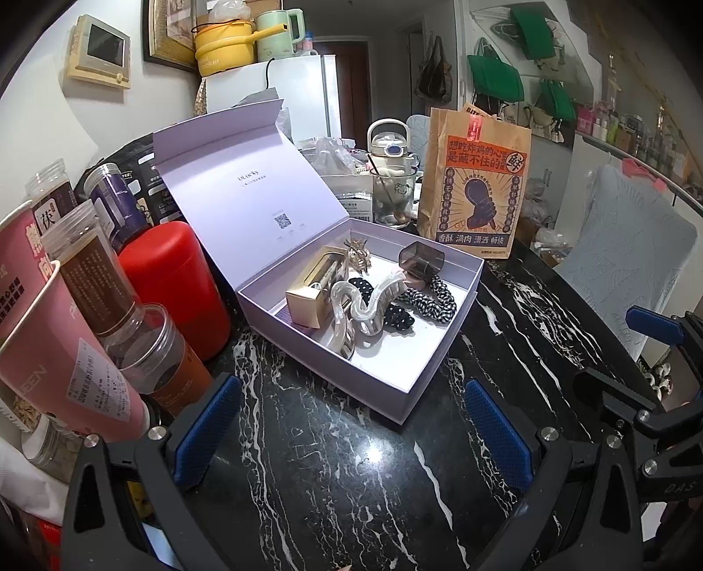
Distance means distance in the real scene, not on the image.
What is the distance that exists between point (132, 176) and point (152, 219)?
0.245 feet

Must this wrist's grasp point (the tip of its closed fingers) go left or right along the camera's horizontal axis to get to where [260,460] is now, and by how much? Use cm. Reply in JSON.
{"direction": "left", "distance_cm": 8.1}

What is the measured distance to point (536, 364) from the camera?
0.835 feet

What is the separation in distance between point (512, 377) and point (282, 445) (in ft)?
0.81

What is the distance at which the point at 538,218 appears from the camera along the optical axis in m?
1.52

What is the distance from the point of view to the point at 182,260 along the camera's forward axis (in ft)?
0.73

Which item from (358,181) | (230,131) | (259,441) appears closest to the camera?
(259,441)

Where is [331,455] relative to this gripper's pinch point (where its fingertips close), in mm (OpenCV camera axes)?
(-16, 105, 78)

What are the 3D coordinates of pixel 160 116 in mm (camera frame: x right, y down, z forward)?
(-547, -523, 497)

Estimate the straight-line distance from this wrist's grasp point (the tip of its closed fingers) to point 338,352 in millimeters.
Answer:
133

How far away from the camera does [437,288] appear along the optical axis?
0.33 meters

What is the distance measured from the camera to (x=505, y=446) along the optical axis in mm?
69

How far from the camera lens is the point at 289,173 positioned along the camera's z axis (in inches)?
14.74

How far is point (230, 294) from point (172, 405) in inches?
7.73

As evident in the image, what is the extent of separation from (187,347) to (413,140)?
94.1cm

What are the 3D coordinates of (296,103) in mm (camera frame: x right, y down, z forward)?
(-198, -720, 799)

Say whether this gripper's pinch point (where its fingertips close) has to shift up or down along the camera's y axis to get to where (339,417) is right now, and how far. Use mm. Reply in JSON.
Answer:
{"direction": "down", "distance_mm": 79}

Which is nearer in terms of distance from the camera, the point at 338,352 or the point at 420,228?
the point at 338,352

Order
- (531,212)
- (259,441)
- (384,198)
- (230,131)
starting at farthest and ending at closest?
(531,212) > (384,198) > (230,131) > (259,441)

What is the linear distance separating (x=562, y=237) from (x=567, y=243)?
0.06 metres

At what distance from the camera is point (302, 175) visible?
38.7 centimetres

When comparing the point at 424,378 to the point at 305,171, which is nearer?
the point at 424,378

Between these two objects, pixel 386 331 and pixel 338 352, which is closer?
pixel 338 352

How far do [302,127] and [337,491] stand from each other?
107.0 centimetres

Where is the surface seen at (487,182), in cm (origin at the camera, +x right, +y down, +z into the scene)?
(20.1, -16.8, 33.1)

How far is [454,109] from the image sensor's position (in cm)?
155.1

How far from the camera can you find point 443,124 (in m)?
0.28
